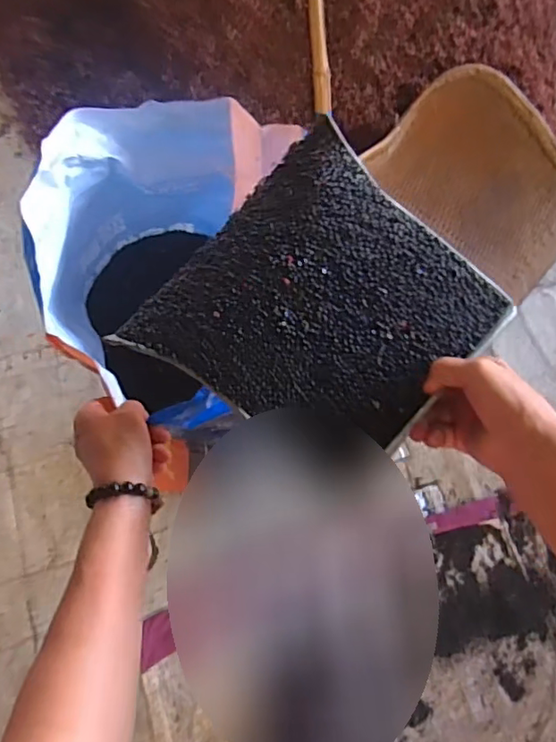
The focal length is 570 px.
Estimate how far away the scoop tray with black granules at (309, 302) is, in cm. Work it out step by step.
Opposite edges: (328, 115), (109, 342)
Physical span ≈ 25.2 cm
Span in the image = √((328 - 109)² + (342 - 115)²) = 315 px
Depth = focal length × physical span / span in the image = 570 × 25.2 / 315 = 45.6 cm
